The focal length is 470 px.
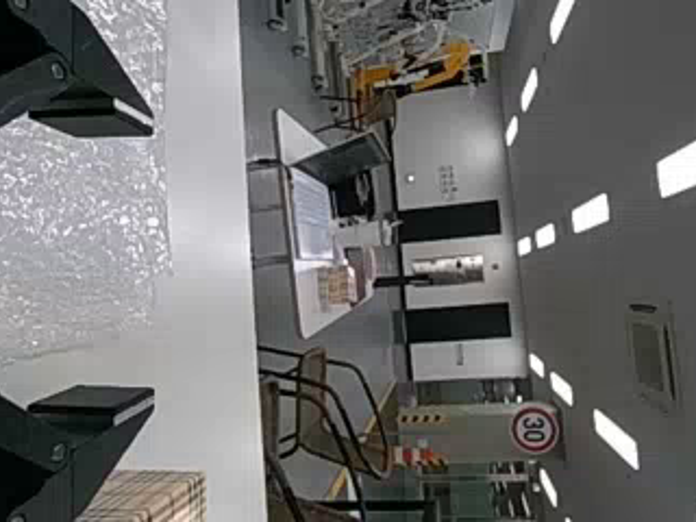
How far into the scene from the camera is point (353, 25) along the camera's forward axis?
494.6 cm

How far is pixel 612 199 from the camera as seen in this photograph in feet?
14.30

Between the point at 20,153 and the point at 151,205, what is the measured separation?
117 millimetres

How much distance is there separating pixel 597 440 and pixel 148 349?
6.09m

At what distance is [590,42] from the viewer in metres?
4.51

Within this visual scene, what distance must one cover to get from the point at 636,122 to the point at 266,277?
318.8 centimetres

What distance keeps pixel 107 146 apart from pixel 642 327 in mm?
4455

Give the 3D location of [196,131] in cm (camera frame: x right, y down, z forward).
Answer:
(-17.7, -15.2, 55.7)

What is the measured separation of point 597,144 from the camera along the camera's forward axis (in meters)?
4.62

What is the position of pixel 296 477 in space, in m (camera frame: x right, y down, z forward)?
(-0.359, 1.524, 3.328)

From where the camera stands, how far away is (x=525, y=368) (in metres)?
8.18

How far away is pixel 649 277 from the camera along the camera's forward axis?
3706mm

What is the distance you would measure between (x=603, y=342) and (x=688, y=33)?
310.8cm

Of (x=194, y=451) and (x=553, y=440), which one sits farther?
(x=553, y=440)

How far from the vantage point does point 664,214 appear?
133.02 inches

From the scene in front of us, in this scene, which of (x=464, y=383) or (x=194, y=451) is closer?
(x=194, y=451)

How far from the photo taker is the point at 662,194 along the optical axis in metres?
3.31

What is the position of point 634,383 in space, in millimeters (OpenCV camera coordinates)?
(2566, 1105, 4143)

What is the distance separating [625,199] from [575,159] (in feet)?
4.55

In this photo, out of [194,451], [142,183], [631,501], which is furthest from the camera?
[631,501]

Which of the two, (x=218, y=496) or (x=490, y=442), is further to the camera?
(x=490, y=442)

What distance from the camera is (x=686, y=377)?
3274 mm

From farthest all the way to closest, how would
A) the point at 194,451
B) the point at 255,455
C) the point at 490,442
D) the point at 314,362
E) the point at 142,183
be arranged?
the point at 490,442 > the point at 314,362 > the point at 255,455 > the point at 194,451 > the point at 142,183
